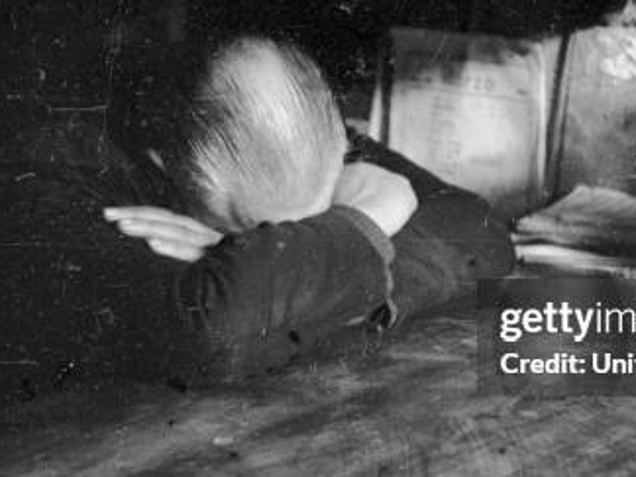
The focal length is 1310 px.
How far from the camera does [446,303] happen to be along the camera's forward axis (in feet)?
5.80

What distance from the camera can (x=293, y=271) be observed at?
1.68 m

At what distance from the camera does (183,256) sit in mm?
1759

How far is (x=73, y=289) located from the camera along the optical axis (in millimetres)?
1723

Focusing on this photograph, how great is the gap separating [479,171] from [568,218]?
149 mm

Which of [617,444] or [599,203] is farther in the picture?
[599,203]

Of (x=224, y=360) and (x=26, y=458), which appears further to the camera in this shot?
(x=224, y=360)

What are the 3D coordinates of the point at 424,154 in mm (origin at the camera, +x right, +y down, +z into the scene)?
(154, -121, 1881)

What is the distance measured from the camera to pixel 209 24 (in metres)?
1.77

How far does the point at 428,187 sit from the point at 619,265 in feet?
0.97

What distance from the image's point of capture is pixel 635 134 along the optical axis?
1.85 metres

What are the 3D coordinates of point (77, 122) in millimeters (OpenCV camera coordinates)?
(-323, -156, 1774)

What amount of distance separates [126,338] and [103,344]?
0.11 ft

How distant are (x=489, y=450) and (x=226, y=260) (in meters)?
0.46

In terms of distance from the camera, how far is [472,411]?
4.90ft

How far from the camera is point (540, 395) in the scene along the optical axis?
5.04 ft

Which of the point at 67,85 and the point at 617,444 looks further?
the point at 67,85

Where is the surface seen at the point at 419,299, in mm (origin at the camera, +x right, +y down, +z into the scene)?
(135, 81, 1748)

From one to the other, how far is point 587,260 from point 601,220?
6 cm

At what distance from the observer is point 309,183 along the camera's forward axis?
1.82 m

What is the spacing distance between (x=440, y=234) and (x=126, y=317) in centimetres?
45
